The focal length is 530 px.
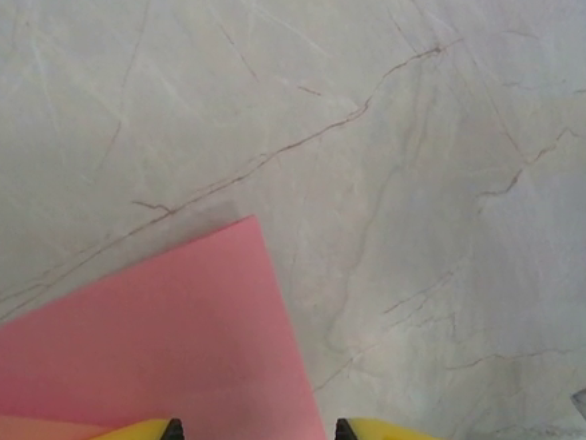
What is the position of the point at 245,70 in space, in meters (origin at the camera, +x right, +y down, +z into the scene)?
(-0.010, -0.030, 0.108)

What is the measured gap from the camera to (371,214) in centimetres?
13.1

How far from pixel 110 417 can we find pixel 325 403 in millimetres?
52

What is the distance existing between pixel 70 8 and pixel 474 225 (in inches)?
4.88

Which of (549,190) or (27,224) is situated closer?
(27,224)

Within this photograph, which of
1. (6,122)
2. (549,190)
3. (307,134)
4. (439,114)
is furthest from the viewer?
(549,190)

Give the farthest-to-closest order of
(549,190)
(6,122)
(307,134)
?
(549,190) > (307,134) > (6,122)

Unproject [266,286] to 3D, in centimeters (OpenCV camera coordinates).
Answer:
(-0.6, 1.4, 10.9)

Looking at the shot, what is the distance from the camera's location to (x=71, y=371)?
0.268 ft

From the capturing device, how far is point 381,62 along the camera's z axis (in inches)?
5.37

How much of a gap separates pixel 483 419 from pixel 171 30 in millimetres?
141

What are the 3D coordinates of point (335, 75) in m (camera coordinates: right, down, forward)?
(0.010, -0.034, 0.125)

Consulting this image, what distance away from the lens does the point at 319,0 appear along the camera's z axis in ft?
0.403

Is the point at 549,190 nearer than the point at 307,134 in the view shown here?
No

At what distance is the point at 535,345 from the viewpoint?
185 millimetres

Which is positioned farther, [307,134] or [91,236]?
[307,134]

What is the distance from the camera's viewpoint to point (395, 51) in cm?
14.0

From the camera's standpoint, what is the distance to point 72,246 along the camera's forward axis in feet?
0.273

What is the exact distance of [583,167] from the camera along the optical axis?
0.705 feet

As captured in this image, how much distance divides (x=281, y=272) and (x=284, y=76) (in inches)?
1.65

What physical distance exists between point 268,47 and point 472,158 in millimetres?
80

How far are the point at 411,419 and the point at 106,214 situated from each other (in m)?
0.098

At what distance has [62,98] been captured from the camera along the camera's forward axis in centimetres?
8.3
